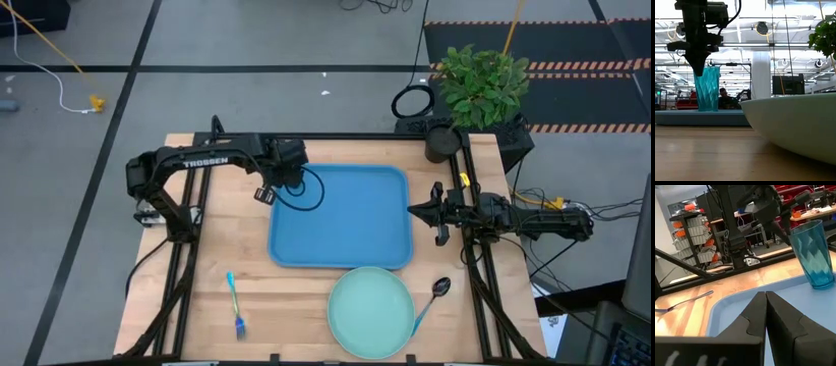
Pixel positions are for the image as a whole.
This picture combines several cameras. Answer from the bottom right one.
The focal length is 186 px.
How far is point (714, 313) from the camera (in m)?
0.458
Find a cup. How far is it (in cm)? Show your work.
Pixel: (813, 254)
Edges: (804, 223), (819, 289)
Size in pixels = √((819 - 804)² + (289 - 223)²) = 68 px
Physical size ≈ 17.0 cm
Distance from the camera = focal length × physical size / size in pixels = 186 × 17.0 / 68 = 46.5 cm
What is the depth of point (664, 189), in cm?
485.1
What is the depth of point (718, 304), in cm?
49.6
